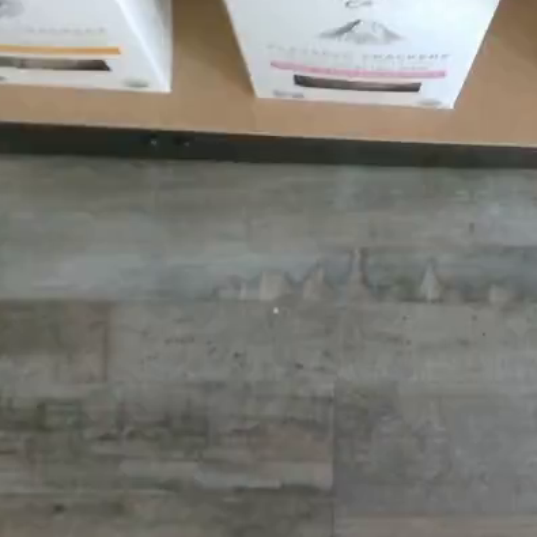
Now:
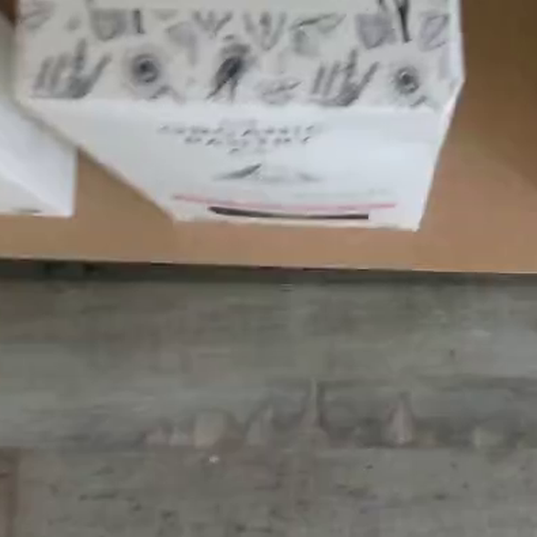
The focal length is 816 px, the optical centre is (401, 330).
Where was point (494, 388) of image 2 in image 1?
[506, 254]
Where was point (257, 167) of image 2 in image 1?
[355, 24]
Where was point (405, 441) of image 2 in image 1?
[434, 297]
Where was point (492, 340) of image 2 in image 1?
[505, 215]
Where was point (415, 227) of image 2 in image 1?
[451, 106]
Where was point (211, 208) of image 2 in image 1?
[295, 78]
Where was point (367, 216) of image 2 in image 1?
[419, 88]
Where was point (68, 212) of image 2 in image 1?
[167, 89]
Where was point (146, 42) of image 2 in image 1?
out of view
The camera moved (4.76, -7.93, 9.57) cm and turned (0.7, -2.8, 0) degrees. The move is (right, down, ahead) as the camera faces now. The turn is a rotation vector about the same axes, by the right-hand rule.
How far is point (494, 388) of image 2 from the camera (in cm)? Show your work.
Same point in image 1: (506, 254)
Lens distortion: small
With the camera's turn undone = (506, 254) rotated by (-0.7, 2.8, 0) degrees = (547, 264)
Shift in y = 264 − 388 = -124 px
Pixels from centre = 264 − 330 = -66 px
Depth = (focal length × move down − pixels from centre × move ahead) / shift = (816 × (-7.93) − (-66) × 9.57) / (-124) = (-6470.88 − (-631.62)) / (-124) = -5839.26 / (-124) = 47.1 cm
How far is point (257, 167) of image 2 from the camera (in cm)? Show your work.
Same point in image 1: (355, 24)
Lens distortion: small
With the camera's turn undone = (355, 24) rotated by (-0.7, 2.8, 0) degrees = (395, 36)
Shift in x = 395 − 257 = 138 px
Pixels from centre = 395 − 401 = -6 px
Depth = (focal length × move right − pixels from centre × move ahead) / shift = (816 × 4.76 − (-6) × 9.57) / 138 = (3884.16 − (-57.42)) / 138 = 3941.58 / 138 = 28.6 cm
